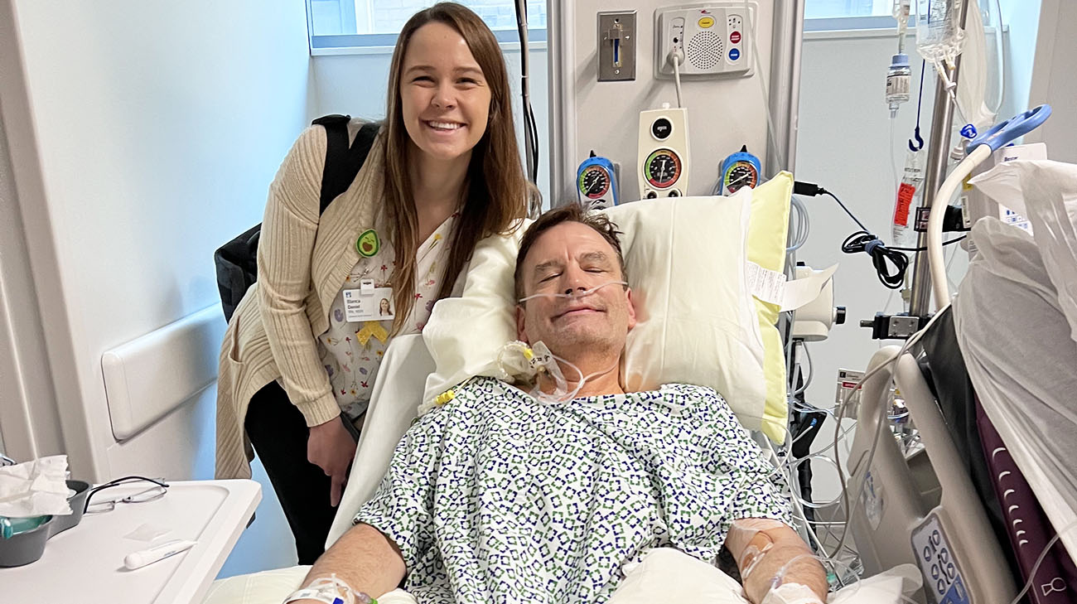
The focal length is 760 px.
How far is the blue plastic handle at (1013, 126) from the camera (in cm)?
132.2
